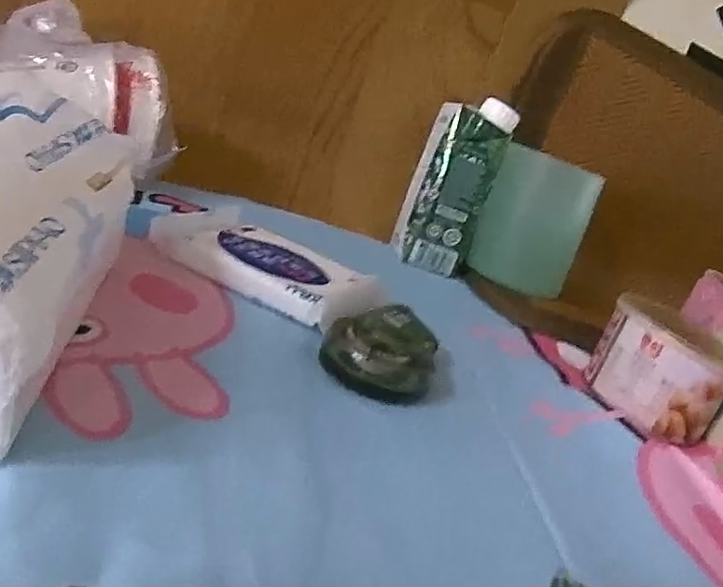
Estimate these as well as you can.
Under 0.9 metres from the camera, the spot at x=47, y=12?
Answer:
Yes
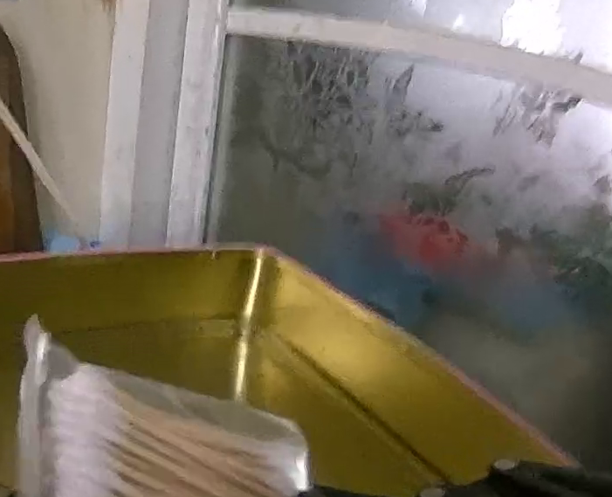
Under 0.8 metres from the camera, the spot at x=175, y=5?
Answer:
Yes
